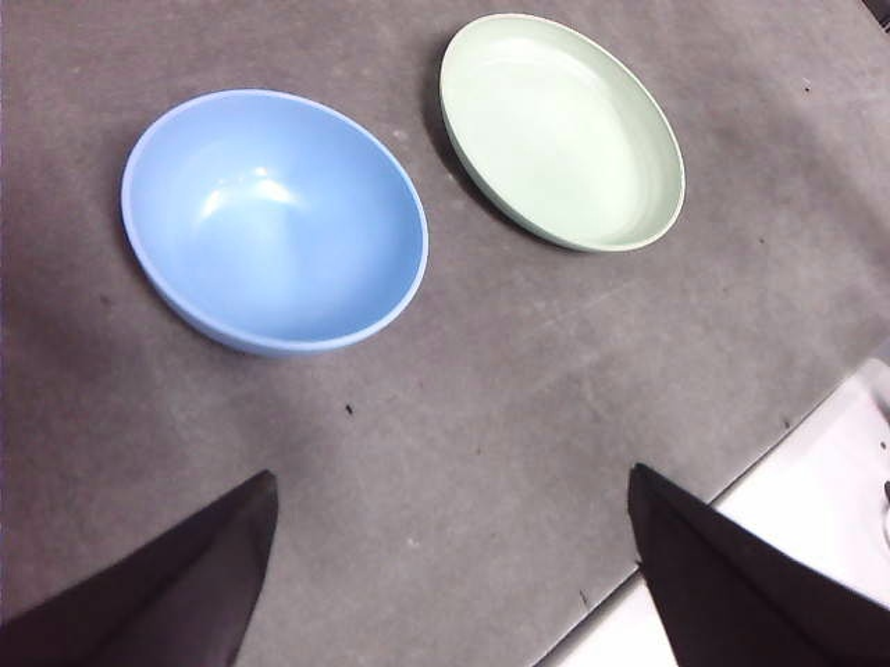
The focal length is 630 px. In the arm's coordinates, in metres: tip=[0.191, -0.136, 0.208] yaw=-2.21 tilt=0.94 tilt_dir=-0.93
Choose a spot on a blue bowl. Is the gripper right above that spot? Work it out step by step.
Blue bowl: pixel (274, 218)
Going straight down, the gripper lands at: (300, 606)
Gap right in the image: about -0.040 m
Gap up in the image: about 0.187 m
Image right, in the arm's axes = (cos(yaw), sin(yaw)) = (cos(-2.21), sin(-2.21)) = (-0.597, -0.803)
Image up, in the arm's axes = (-sin(yaw), cos(yaw)) = (0.803, -0.597)
Move = gap right * image right + gap up * image up = -0.040 * (-0.597, -0.803) + 0.187 * (0.803, -0.597) = (0.174, -0.080) m
Target = tip + move = (0.191, -0.136) + (0.174, -0.080) = (0.365, -0.216) m
Length of the move = sqrt(0.174^2 + (-0.080)^2) = 0.192 m
Lined up (within 0.02 m)? 0.192 >= 0.02, so no
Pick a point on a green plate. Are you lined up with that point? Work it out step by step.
Green plate: pixel (562, 127)
Going straight down, the gripper lands at: (300, 606)
Gap right in the image: about 0.152 m
Gap up in the image: about 0.336 m
Image right, in the arm's axes = (cos(yaw), sin(yaw)) = (cos(-2.21), sin(-2.21)) = (-0.597, -0.803)
Image up, in the arm's axes = (-sin(yaw), cos(yaw)) = (0.803, -0.597)
Move = gap right * image right + gap up * image up = 0.152 * (-0.597, -0.803) + 0.336 * (0.803, -0.597) = (0.179, -0.323) m
Target = tip + move = (0.191, -0.136) + (0.179, -0.323) = (0.370, -0.459) m
Length of the move = sqrt(0.179^2 + (-0.323)^2) = 0.369 m
Lined up (within 0.02 m)? 0.369 >= 0.02, so no
